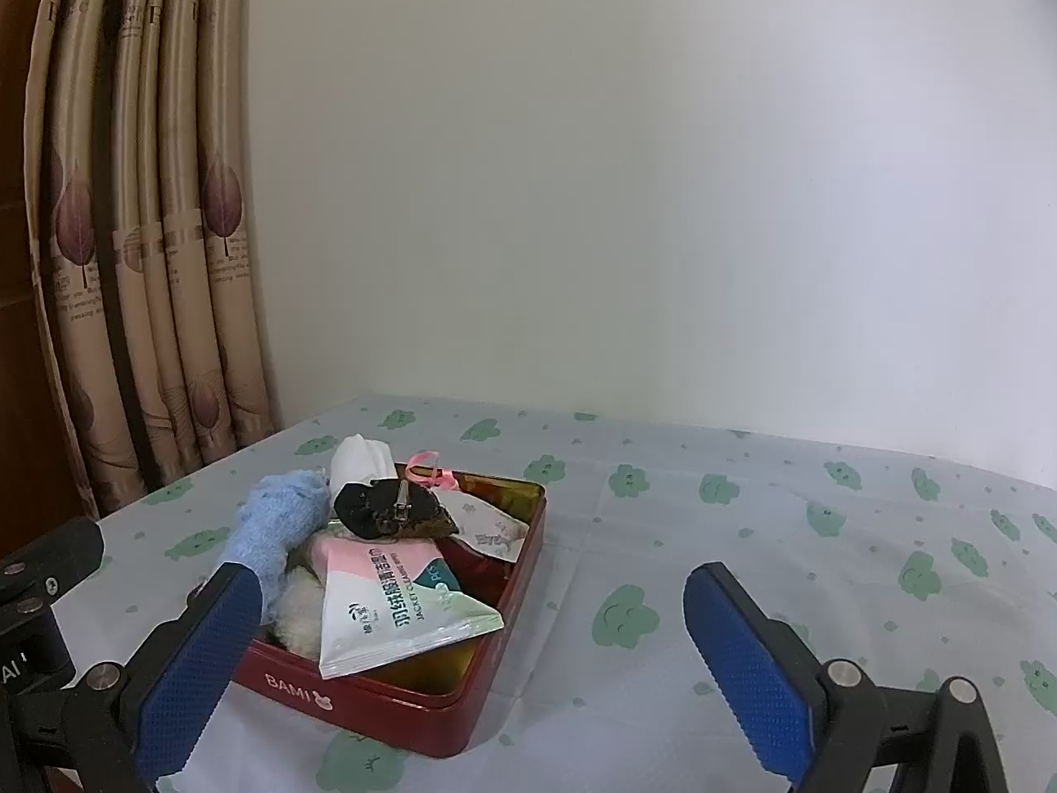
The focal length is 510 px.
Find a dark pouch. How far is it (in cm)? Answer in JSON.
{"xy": [400, 508], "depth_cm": 28.4}
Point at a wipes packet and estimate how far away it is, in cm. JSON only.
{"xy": [395, 601], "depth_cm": 23.9}
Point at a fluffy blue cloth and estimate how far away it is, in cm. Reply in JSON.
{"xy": [286, 508], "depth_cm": 28.5}
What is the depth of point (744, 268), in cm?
53.3
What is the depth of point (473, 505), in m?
0.354
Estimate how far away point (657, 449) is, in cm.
57.5
